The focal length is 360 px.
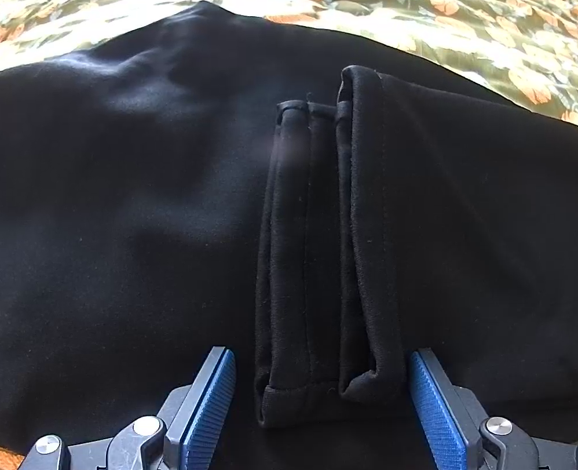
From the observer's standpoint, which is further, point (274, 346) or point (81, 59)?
point (81, 59)

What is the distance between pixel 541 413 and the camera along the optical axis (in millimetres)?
100

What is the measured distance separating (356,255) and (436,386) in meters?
0.05

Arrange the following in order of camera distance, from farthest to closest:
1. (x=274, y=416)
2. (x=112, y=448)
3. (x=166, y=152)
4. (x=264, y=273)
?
1. (x=166, y=152)
2. (x=264, y=273)
3. (x=274, y=416)
4. (x=112, y=448)

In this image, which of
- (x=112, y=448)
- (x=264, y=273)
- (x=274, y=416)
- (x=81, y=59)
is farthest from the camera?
(x=81, y=59)

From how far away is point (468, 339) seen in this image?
4.27 inches

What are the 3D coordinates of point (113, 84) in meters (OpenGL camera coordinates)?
(-0.090, 0.078, -0.155)

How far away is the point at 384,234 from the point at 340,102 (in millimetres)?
57

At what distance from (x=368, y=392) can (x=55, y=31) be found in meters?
0.40

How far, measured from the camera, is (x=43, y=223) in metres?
0.12

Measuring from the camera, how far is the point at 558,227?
0.401 ft

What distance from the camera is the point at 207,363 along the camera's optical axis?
0.10 m

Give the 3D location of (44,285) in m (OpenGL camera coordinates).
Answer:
(-0.094, -0.017, -0.112)

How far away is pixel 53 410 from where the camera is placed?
93mm

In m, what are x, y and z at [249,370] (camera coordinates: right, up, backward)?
(-0.013, -0.043, -0.108)

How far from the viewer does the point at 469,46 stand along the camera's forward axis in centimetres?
23.8

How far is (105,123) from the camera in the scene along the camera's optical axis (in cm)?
14.9

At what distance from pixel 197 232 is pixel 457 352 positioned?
10.1 cm

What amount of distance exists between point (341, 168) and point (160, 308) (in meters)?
0.08

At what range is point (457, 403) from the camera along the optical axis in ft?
0.25

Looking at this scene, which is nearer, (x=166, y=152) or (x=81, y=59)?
(x=166, y=152)

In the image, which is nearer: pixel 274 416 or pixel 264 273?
pixel 274 416

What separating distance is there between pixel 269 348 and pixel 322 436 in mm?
33
